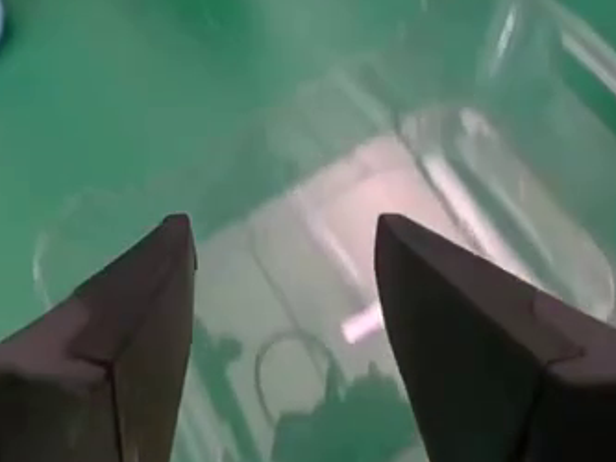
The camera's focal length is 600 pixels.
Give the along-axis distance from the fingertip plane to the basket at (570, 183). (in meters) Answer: 0.205
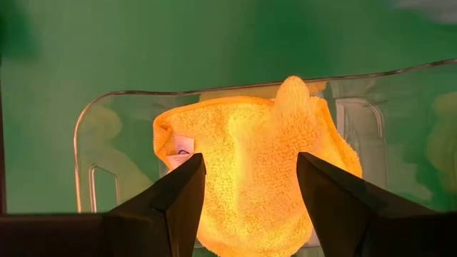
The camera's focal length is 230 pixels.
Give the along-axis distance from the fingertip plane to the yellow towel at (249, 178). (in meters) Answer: 0.044
